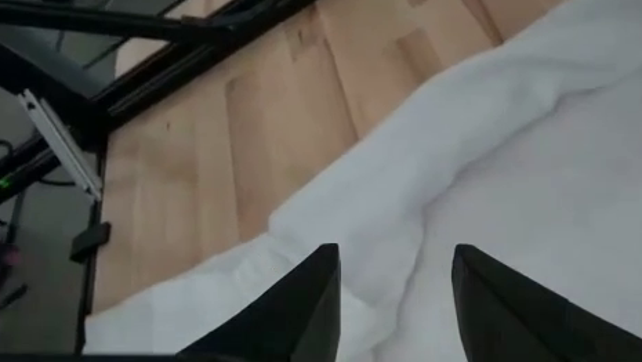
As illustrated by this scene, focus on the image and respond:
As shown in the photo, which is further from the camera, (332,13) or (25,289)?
(25,289)

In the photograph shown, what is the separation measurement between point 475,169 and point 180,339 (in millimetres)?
281

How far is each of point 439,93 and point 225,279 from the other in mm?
242

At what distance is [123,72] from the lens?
663mm

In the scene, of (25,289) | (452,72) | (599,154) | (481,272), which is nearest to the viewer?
(481,272)

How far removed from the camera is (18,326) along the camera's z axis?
1.947 m

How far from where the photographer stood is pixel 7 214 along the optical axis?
2426 millimetres

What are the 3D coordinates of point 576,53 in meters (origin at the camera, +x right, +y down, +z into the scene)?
(0.189, -0.095, 0.318)

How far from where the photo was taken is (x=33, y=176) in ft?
2.187

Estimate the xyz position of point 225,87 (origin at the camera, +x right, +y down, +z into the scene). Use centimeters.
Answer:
(-11.0, -10.9, 53.6)

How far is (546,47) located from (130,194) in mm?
461

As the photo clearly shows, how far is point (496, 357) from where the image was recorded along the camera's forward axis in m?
0.077

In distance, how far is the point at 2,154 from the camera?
717 millimetres

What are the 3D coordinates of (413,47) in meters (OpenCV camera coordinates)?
(0.086, -0.124, 0.412)

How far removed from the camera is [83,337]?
18.37 inches

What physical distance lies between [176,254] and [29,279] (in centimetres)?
200.3

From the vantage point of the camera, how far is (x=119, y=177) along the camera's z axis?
0.568 metres

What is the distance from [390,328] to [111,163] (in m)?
0.444

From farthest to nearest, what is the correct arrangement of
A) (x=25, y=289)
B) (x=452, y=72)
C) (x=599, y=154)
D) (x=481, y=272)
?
(x=25, y=289), (x=452, y=72), (x=599, y=154), (x=481, y=272)

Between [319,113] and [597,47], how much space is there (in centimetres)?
23.9

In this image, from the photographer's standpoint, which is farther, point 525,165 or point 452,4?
point 452,4

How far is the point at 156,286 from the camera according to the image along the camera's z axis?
420mm

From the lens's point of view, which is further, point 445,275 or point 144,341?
point 144,341
